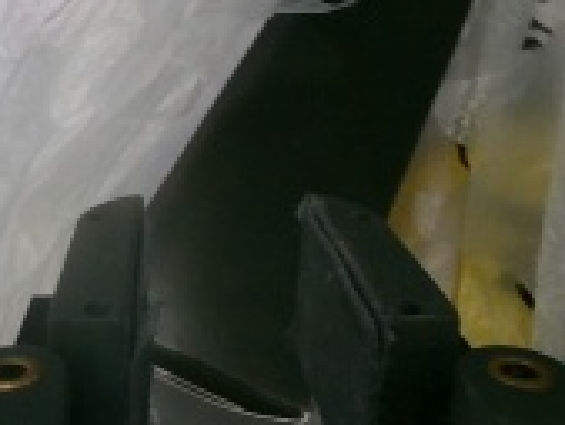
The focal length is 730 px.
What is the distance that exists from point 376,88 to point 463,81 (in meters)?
0.04

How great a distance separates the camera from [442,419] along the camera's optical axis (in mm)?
79

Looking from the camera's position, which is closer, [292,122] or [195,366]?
[195,366]

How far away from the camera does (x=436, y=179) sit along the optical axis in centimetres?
19.8

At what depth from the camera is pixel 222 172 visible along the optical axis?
0.540 feet

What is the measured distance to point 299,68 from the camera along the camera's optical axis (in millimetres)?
187

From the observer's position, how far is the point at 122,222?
91mm

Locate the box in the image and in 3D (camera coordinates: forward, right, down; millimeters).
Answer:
(332, 95), at (183, 12, -29)

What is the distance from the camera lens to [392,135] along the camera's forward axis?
6.96 inches

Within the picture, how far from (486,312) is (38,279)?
11.7cm

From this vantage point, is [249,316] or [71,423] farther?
[249,316]

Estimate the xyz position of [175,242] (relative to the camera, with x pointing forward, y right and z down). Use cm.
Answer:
(15.1, -2.3, 0.6)

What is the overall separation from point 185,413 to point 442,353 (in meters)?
0.08

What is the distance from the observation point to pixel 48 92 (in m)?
0.23

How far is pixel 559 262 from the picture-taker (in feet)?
0.56

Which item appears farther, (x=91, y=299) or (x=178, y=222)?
(x=178, y=222)

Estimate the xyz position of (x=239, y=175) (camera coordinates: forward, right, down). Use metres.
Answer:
(0.165, -0.010, -0.008)

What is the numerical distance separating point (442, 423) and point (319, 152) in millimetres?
100
